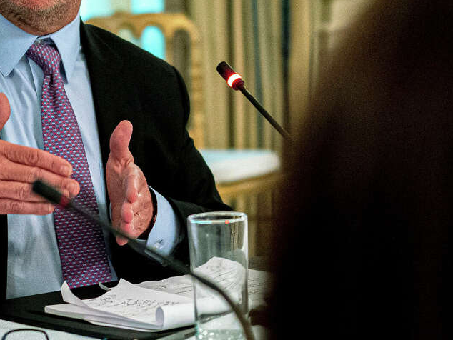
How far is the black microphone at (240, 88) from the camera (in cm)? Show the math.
Edge pixels: (218, 64), (289, 136)
True span parallel to the image plane: about 10.9 cm
Apparent span = sqrt((289 - 218)^2 + (136 - 64)^2) = 101 px
Focal length: about 2620 px
Depth = focal length * true span / apparent span = 2620 * 10.9 / 101 = 282.8 cm
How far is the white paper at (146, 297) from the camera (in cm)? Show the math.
Edge pixels: (61, 287), (262, 296)
True span parallel to the image plane: about 20.6 cm
Apparent span = sqrt((262 - 61)^2 + (296 - 287)^2) = 201 px
Depth = focal length * true span / apparent span = 2620 * 20.6 / 201 = 268.5 cm
